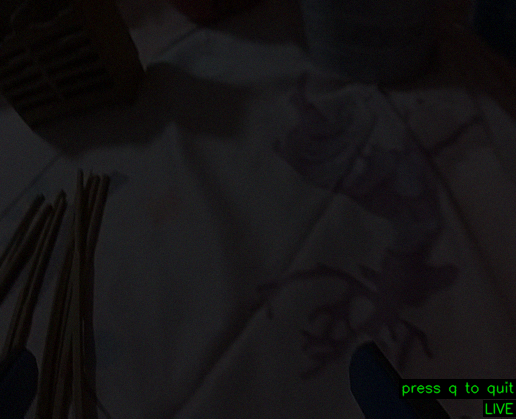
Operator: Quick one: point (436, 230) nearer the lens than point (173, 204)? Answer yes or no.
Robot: yes
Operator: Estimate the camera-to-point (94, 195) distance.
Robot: About 0.288 meters.
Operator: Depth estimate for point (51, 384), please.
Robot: 0.198 meters.
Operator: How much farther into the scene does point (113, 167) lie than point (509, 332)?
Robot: Roughly 0.140 meters.
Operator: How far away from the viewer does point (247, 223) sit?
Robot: About 0.250 meters from the camera.
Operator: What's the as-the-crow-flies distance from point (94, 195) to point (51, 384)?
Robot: Just about 0.154 meters.
